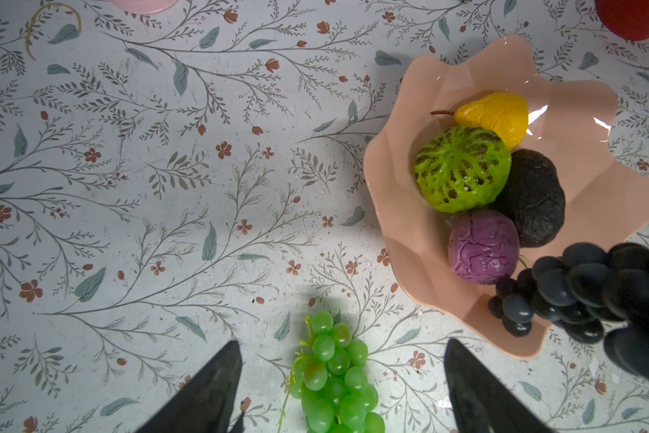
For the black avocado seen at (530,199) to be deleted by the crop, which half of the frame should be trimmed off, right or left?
Right
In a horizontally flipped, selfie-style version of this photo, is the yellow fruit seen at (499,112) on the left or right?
Left
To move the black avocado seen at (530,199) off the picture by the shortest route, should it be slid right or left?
Right
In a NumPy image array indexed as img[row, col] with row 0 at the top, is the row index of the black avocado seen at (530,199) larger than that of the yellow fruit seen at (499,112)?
Yes
